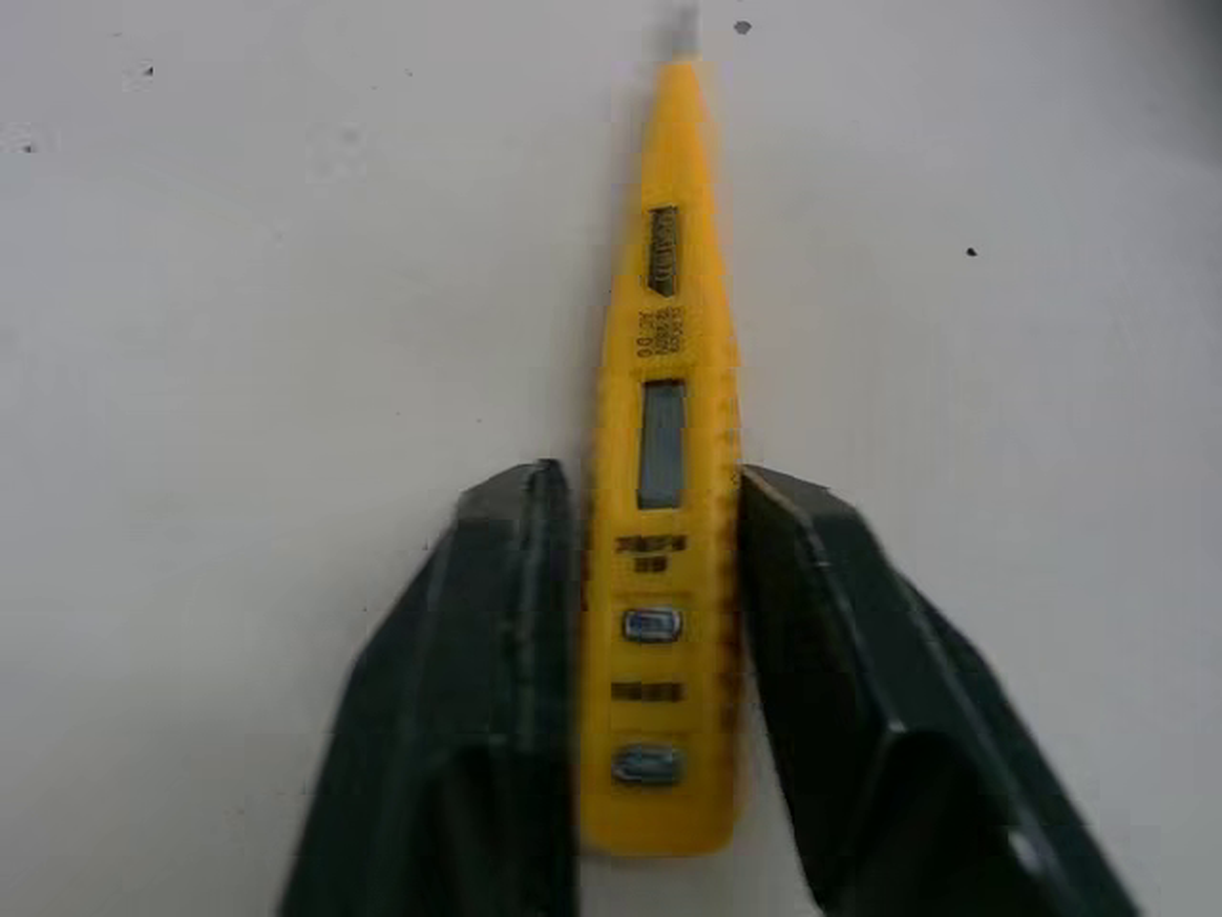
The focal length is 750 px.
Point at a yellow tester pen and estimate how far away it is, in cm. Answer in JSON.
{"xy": [663, 650], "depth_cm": 8.4}
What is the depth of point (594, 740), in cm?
8.3
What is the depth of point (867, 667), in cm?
6.0
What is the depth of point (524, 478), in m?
0.09
